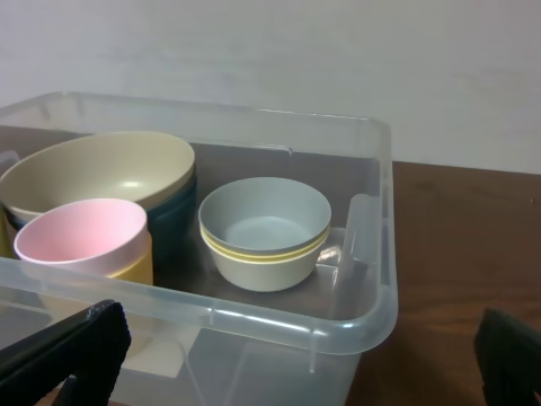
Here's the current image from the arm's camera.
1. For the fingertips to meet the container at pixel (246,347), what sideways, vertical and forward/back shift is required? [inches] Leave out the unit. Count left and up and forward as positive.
[0.9, -2.2, 1.9]
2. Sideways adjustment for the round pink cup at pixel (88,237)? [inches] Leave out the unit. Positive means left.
5.9
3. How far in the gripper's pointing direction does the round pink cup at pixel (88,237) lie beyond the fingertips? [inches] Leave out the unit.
6.0
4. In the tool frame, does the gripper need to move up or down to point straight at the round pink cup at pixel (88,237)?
down
